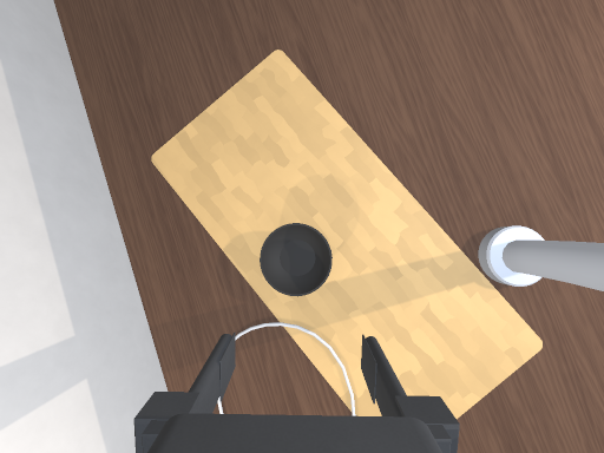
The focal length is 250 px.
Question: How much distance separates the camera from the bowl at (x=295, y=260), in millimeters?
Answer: Roughly 407 millimeters.

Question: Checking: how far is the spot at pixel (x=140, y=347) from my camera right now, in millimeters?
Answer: About 690 millimeters.

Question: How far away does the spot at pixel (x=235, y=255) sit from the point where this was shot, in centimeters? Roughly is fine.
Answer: 42 centimeters or so.

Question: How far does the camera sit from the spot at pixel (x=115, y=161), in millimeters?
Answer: Its depth is about 441 millimeters.

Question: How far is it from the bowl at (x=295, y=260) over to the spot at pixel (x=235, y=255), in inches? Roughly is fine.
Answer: Somewhere around 4 inches.

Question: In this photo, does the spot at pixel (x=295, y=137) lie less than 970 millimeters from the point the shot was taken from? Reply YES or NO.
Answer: YES

